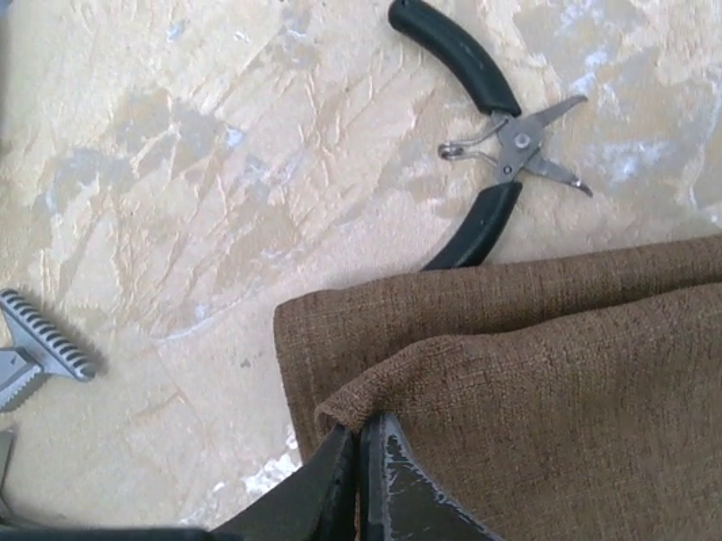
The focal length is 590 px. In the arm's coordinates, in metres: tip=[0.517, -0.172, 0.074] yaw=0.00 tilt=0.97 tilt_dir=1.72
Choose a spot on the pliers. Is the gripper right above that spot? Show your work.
Pliers: pixel (494, 136)
Where the gripper would land: (408, 423)
Offset right in the image ≈ 0.031 m
Offset up in the image ≈ 0.100 m
Image right, in the arm's axes = (cos(yaw), sin(yaw)) = (cos(0.00), sin(0.00)) = (1.000, 0.000)
Image up, in the arm's axes = (-sin(yaw), cos(yaw)) = (0.000, 1.000)
Move = offset right × image right + offset up × image up = 0.031 × (1.000, 0.000) + 0.100 × (0.000, 1.000) = (0.031, 0.100) m
Goal = tip + move = (0.517, -0.172) + (0.031, 0.100) = (0.548, -0.072) m
Length of the move = √(0.031² + 0.100²) = 0.105 m
Lined up (within 0.02 m)? 0.105 ≥ 0.02, so no
